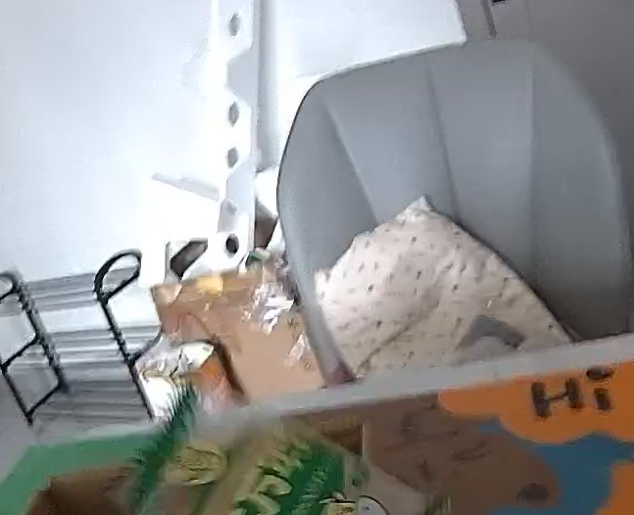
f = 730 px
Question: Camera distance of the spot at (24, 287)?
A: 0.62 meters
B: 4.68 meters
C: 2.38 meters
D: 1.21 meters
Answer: C

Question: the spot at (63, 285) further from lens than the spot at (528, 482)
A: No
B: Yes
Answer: B

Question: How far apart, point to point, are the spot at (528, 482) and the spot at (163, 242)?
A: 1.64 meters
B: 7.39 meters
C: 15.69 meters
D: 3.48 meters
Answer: A

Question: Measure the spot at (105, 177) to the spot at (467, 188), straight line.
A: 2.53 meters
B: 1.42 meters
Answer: B

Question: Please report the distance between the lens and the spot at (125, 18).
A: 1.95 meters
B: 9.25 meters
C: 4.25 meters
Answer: A

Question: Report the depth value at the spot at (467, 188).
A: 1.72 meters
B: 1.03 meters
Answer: B

